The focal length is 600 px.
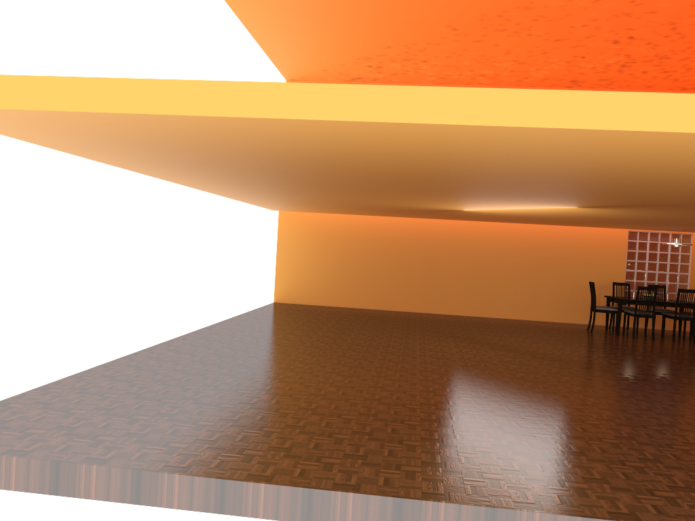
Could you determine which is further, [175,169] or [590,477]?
[175,169]

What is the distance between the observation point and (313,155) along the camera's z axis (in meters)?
3.90

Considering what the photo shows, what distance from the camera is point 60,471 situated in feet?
9.69

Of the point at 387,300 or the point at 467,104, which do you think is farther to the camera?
the point at 387,300

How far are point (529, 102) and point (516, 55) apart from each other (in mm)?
7168

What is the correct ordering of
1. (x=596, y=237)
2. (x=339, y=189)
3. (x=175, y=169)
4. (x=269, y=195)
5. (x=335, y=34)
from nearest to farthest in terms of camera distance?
(x=175, y=169) < (x=339, y=189) < (x=269, y=195) < (x=335, y=34) < (x=596, y=237)

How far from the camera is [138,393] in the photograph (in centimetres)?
432

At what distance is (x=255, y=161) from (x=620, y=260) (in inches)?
332

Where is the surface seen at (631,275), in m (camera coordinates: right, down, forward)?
(5.03, 0.27, 10.67)

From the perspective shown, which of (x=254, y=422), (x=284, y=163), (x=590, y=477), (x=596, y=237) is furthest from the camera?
(x=596, y=237)

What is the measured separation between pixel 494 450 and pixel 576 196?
9.35 feet

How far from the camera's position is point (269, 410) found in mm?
4065

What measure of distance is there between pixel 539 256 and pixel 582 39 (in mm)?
3916

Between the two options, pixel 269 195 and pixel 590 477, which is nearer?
pixel 590 477

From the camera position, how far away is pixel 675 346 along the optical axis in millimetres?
8452

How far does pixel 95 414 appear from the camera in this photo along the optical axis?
3.75m

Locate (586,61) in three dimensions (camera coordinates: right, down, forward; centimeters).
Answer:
(367, -306, 924)

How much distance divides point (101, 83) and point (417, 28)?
6.27 m

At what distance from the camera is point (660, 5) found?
708 centimetres

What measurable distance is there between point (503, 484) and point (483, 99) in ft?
6.14

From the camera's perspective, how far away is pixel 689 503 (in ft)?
9.52

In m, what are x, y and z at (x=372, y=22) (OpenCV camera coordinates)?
(0.35, -3.23, 8.17)

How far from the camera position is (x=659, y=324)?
1061 centimetres
